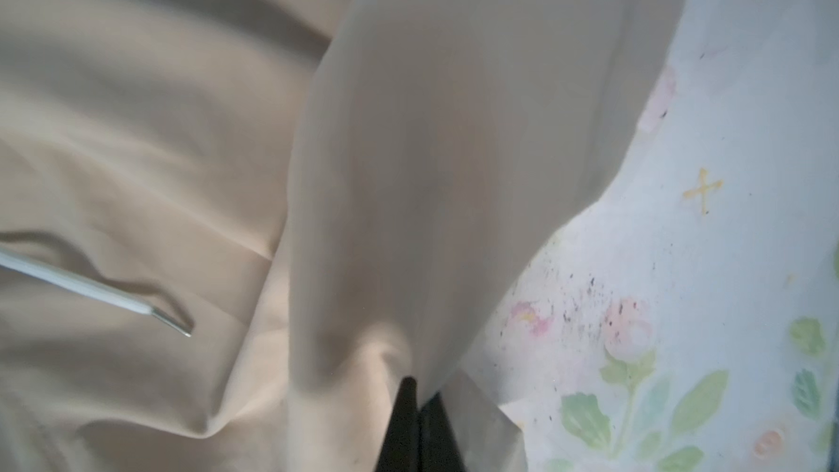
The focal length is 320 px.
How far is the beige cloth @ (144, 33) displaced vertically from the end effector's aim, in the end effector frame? 8.9 centimeters up
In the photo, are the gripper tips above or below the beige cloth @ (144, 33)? below
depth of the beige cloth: about 12.6 centimeters
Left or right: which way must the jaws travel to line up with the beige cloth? left
